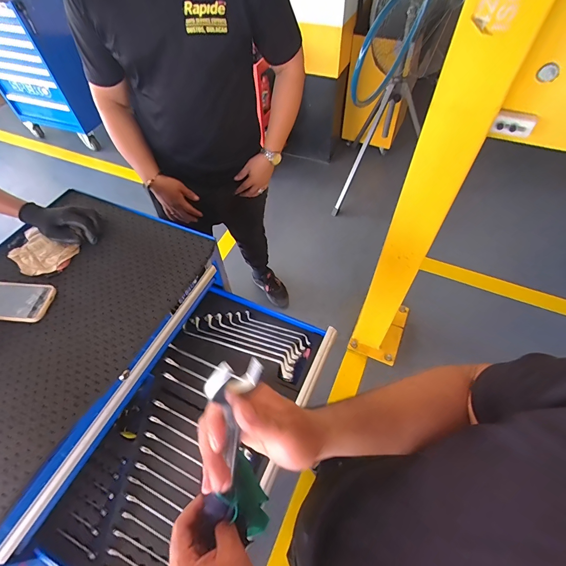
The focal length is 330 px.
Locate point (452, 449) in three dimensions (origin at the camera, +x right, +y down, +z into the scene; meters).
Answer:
(0.148, 0.146, 0.288)

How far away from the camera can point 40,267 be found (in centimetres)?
72.0

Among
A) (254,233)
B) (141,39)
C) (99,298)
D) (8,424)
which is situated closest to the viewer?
(8,424)

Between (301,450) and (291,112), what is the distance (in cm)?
94.7

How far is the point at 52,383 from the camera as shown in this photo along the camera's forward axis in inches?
22.24

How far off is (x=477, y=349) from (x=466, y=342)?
0.087 metres

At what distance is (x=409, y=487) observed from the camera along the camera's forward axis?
0.992 feet

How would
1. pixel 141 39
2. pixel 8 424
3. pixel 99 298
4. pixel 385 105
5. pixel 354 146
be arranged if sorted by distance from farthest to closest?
pixel 354 146, pixel 385 105, pixel 141 39, pixel 99 298, pixel 8 424

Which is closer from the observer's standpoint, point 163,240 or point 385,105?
point 163,240

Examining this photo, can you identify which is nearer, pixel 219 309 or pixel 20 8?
pixel 219 309

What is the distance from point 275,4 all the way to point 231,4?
11.4cm

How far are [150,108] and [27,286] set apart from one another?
534mm

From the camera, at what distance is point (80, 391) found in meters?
0.557

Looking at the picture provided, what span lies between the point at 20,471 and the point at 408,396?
0.559 metres

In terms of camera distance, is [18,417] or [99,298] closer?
[18,417]

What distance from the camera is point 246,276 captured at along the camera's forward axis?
176.0 centimetres

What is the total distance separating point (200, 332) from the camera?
80.1 cm

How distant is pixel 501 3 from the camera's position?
1.707ft

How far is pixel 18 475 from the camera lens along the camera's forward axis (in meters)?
0.480

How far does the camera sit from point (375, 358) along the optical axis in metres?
1.576

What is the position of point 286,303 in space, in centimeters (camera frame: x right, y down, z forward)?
(1.8, 11.0, 173.6)

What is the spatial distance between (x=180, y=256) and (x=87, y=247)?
8.69 inches

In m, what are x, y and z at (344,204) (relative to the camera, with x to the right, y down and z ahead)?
(0.397, -0.510, 2.132)
